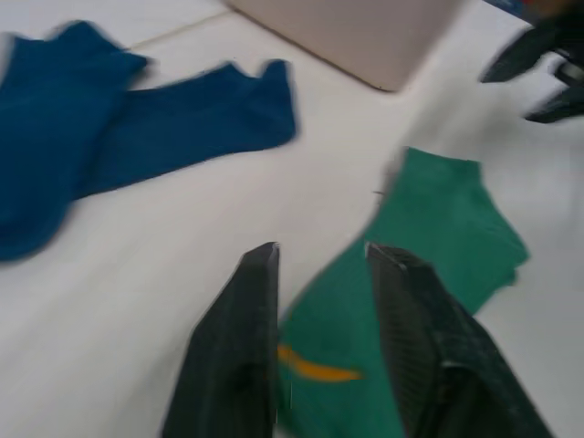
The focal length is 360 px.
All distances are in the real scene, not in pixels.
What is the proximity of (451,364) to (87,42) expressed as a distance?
0.291 m

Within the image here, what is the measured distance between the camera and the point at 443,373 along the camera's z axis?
5.9cm

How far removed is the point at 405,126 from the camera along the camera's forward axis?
1.006ft

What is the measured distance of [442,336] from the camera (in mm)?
61

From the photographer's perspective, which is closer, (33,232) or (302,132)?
(33,232)

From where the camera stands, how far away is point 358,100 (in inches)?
12.34

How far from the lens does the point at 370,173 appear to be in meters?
0.258

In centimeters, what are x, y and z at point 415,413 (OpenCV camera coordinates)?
(2.3, 3.6, 6.5)

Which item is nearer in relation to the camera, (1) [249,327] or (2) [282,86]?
(1) [249,327]

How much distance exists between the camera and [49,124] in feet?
0.627

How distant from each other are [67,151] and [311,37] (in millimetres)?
233

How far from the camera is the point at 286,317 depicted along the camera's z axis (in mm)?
166

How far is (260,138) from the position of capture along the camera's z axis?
25.0 cm

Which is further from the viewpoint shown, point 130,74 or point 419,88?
point 419,88

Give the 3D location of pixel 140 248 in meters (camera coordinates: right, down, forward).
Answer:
(-0.077, 0.016, 0.183)

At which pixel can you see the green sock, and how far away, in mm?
(429,228), 230 mm

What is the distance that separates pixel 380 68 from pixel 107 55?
0.219 m

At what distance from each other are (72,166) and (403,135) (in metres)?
0.239
